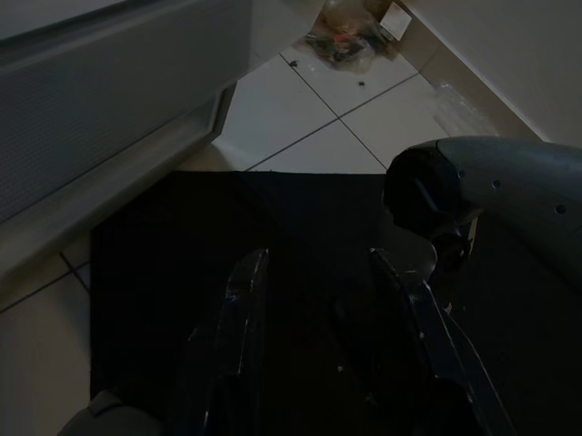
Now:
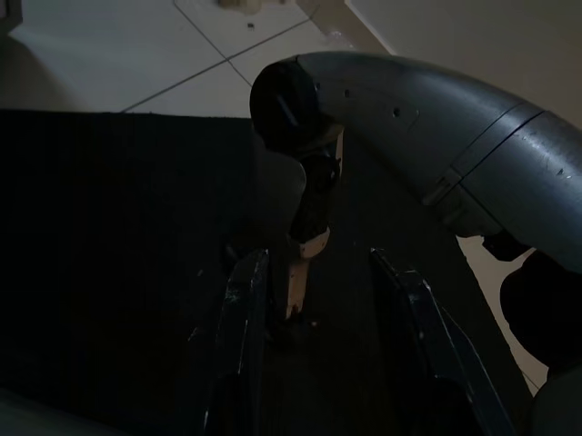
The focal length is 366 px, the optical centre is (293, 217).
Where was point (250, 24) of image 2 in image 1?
[361, 83]
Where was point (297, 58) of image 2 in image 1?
[437, 144]
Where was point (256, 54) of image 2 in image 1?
[367, 110]
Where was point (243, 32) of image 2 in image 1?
[354, 90]
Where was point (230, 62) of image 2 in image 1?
[341, 120]
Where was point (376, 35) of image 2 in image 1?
[490, 88]
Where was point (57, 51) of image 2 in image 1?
hidden
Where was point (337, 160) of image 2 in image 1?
[469, 240]
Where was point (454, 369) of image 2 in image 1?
on the gripper
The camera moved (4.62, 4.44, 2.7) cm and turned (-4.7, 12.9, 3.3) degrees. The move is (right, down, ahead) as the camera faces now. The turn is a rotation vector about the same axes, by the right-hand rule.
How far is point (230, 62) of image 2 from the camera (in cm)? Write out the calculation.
Match in image 1: (341, 120)
Lens distortion: small
Without the rotation = (341, 120) rotated by (4.7, -12.9, -3.3) degrees = (252, 87)
Parallax in y = 87 − 62 = 25 px
Pixels from centre = 87 − 217 = -130 px
Depth = (focal length × move down − pixels from centre × move ahead) / parallax = (366 × 4.44 − (-130) × 2.7) / 25 = (1625.04 − (-351)) / 25 = 1976.04 / 25 = 79.0 cm
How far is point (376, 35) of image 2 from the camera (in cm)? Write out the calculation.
Match in image 1: (490, 88)
Lens distortion: small
Without the rotation = (490, 88) rotated by (4.7, -12.9, -3.3) degrees = (390, 58)
Parallax in y = 58 − 35 = 23 px
Pixels from centre = 58 − 217 = -159 px
Depth = (focal length × move down − pixels from centre × move ahead) / parallax = (366 × 4.44 − (-159) × 2.7) / 23 = (1625.04 − (-429.3)) / 23 = 2054.34 / 23 = 89.3 cm
